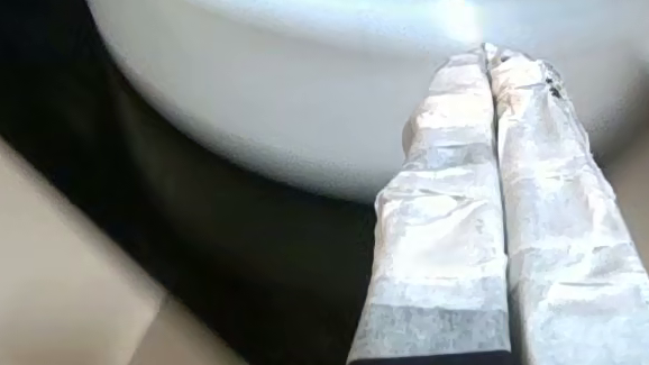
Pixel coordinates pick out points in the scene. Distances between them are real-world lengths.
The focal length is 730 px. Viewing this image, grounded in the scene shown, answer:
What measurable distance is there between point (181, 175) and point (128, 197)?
0.072ft

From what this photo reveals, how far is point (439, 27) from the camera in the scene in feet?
0.746

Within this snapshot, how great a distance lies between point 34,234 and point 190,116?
72mm

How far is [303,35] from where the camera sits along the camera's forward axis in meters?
0.240

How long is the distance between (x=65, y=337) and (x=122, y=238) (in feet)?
0.135

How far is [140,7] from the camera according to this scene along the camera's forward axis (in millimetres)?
270

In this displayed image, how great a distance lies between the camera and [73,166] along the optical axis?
0.308m

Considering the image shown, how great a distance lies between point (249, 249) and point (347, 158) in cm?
5.2

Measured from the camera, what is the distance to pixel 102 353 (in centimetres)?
26.3

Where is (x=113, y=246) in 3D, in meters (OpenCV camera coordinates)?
(-0.077, 0.023, 0.288)

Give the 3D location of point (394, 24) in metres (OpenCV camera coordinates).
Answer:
(0.022, -0.051, 0.226)

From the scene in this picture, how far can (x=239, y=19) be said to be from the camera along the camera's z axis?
0.244 metres

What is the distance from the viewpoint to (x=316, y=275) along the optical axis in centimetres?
28.7

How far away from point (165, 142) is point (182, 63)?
0.048 metres

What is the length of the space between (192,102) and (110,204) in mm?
50

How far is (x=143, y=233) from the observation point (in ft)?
0.955

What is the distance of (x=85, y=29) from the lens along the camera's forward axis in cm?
35.5

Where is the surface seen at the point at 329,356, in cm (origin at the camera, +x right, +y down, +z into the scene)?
(0.3, 6.2, 27.1)
